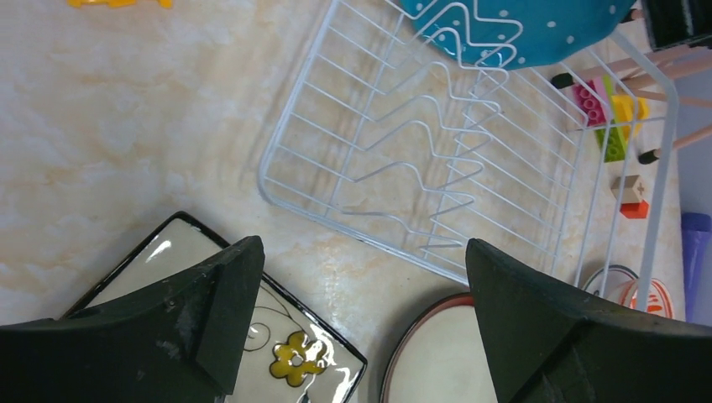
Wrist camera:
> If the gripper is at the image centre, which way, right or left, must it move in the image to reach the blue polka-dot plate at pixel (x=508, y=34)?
Right.
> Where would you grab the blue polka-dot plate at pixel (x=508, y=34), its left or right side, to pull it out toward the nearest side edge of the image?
Right.
